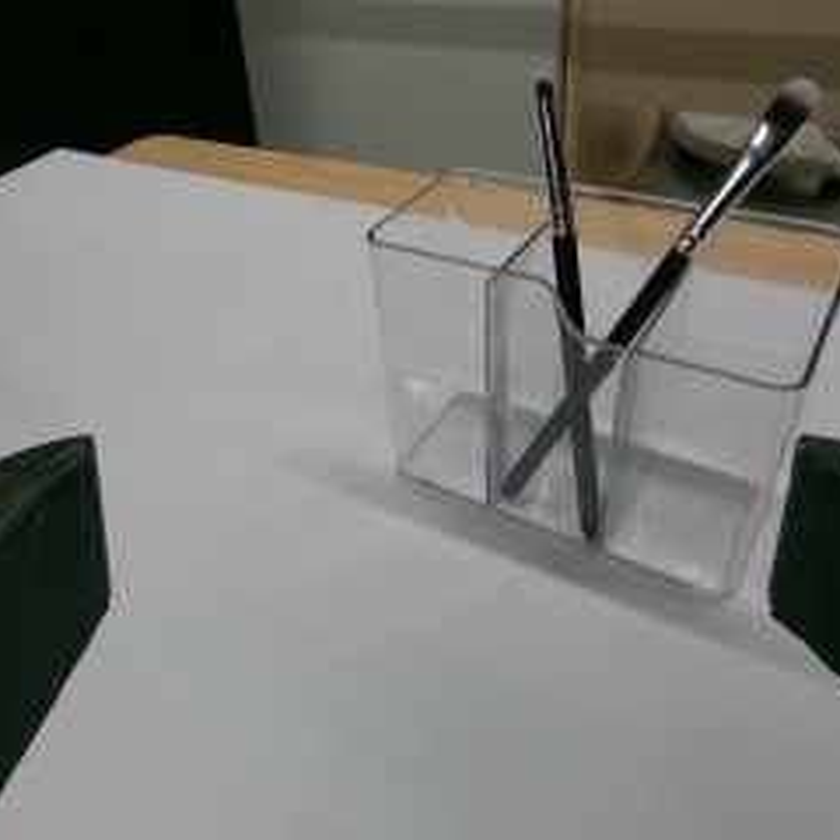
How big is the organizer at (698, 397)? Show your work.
Actual size ≈ 12.3 cm
Edges: (376, 276), (797, 419)
Size in pixels = sqrt((797 - 376)^2 + (419 - 276)^2) = 445 px
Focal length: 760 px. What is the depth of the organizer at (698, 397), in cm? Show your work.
Depth = focal length * actual size / size in pixels = 760 * 12.3 / 445 = 21.0 cm
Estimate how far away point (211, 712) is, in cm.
22.7
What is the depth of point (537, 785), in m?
0.201
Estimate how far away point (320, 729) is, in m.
0.219
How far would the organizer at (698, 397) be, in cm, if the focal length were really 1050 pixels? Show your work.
Depth = focal length * actual size / size in pixels = 1050 * 12.3 / 445 = 29.0 cm
